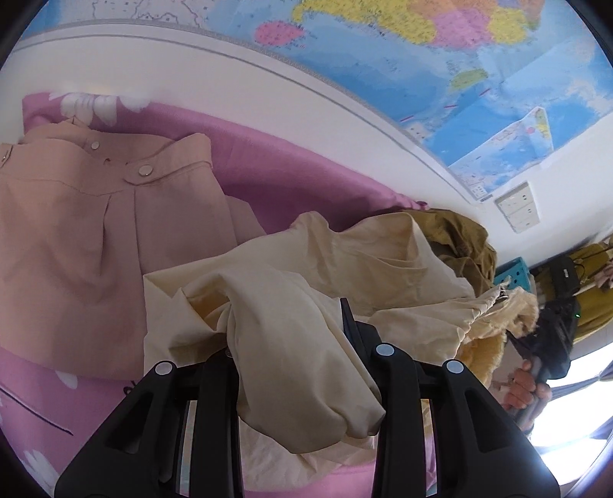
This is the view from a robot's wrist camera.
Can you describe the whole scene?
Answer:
A dark gripper reaches in from the bottom and pinches a crumpled cream garment over a pinkish-purple cloth with white flowers. A dusty pink garment lies to the left, and a hand holding a dark object is at the right. Behind them is a pale wall with a colourful map and a white switch plate or socket.
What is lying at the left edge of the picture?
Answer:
It is a dusty pink garment with metal buttons or snaps.
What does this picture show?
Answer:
A gripper with dark jaws is holding a bunched-up cream garment above a pinkish-purple floral cloth, with other clothing lying nearby.
What's the distance to the crumpled cream garment at x=345, y=261 from the camera position (millimeters)? Format: JSON
Answer:
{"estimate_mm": 250}
At what distance from the camera does the pink bed sheet at x=287, y=191 appear (millimeters)? Format: JSON
Answer:
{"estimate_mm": 302}
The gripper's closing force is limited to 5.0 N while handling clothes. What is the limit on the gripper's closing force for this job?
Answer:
5.0 N
For the log: distance between the crumpled cream garment at x=345, y=261 and the pink bed sheet at x=287, y=191 (millimeters)? Format: JSON
Answer:
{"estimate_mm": 121}
